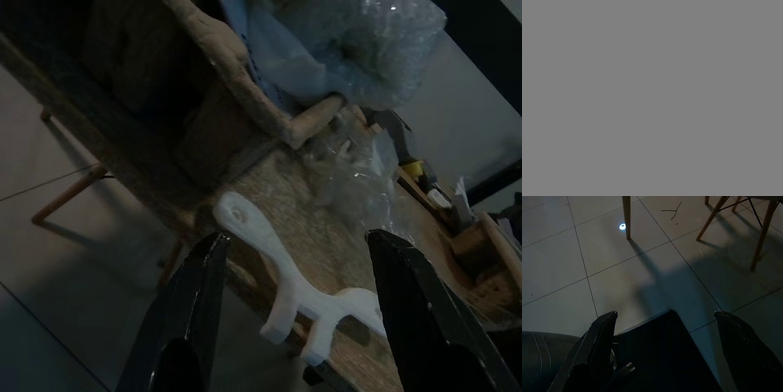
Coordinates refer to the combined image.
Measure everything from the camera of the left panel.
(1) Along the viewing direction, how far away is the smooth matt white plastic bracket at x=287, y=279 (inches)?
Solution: 6.0
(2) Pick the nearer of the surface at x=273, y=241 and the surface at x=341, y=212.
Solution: surface at x=273, y=241
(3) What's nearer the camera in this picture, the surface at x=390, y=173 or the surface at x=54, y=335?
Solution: surface at x=390, y=173
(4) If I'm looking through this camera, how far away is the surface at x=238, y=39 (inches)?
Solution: 5.9
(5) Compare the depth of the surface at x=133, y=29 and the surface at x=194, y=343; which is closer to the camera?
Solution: surface at x=194, y=343
